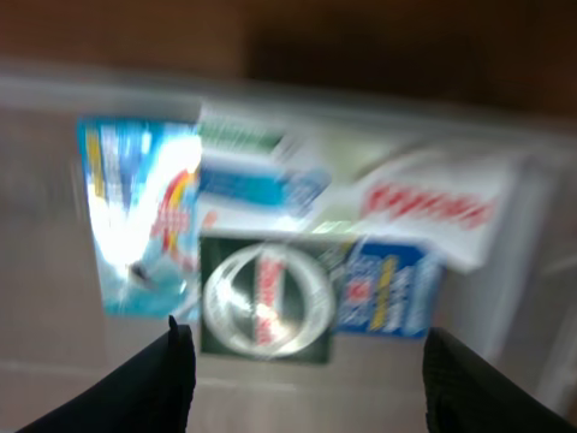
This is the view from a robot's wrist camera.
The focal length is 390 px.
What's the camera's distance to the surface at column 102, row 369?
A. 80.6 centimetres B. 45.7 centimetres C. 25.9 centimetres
C.

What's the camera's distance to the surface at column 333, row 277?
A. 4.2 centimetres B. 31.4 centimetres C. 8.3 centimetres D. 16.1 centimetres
D.

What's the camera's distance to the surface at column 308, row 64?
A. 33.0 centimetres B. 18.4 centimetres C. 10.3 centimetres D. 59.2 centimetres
B.

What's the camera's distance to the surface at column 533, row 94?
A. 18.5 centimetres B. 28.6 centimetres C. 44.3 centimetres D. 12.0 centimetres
A.

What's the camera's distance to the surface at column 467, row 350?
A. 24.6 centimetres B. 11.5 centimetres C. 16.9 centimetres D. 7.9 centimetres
D.

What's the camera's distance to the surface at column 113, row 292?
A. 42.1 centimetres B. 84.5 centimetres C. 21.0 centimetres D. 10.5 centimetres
C.

